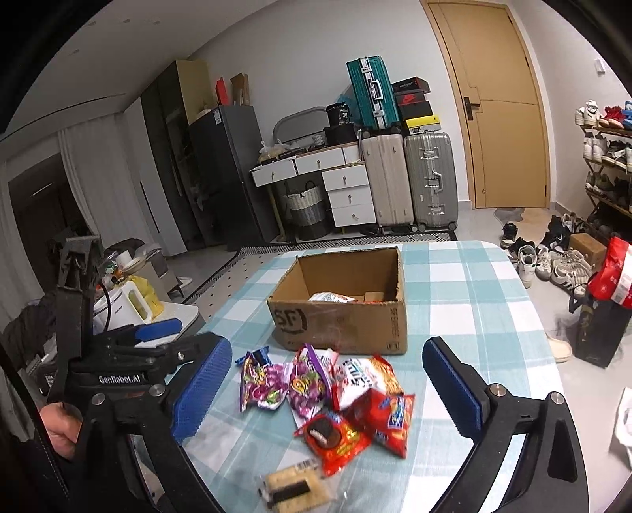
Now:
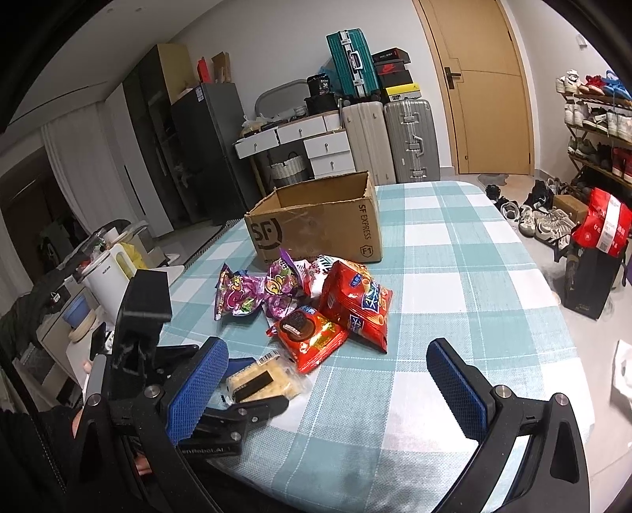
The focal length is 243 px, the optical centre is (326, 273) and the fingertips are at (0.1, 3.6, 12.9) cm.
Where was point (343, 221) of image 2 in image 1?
[372, 320]
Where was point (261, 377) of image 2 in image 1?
[299, 485]
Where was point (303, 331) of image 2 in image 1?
[330, 439]
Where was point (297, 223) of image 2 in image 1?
[324, 317]
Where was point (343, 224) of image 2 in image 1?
[372, 323]
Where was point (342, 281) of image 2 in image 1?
[371, 405]
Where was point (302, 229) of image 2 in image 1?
[329, 323]
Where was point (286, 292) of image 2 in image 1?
[313, 397]
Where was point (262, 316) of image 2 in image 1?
[286, 406]
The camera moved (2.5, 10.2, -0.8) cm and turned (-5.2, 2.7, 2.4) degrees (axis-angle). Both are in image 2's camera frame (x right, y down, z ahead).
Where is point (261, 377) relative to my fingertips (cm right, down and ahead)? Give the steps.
In image 1: (299, 485)
Lens distortion: too large to triangulate
Depth ≈ 21.4 cm
Right of the camera ≈ -6.3 cm
Down from the camera ≈ 10.0 cm
From the fingertips = (right, down, depth) - fingertips = (-6.3, 10.0, 21.4) - (0.1, 3.6, 12.9) = (-6.4, 6.4, 8.5) cm
Would the fingertips close on that exact spot? no
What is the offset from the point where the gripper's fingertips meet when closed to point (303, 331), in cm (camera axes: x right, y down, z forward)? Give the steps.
In image 1: (330, 439)
Lens distortion: too large to triangulate
Depth ≈ 24.6 cm
Right of the camera = (x - centre x) · depth / focal length = (303 - 326) · 24.6 / 243 = -2.3 cm
Down from the camera = (y - centre y) · depth / focal length = (331 - 273) · 24.6 / 243 = 5.9 cm
From the fingertips = (right, down, depth) - fingertips = (-2.3, 5.9, 24.6) - (0.1, 3.6, 12.9) = (-2.4, 2.3, 11.7) cm
Would the fingertips close on that exact spot? no
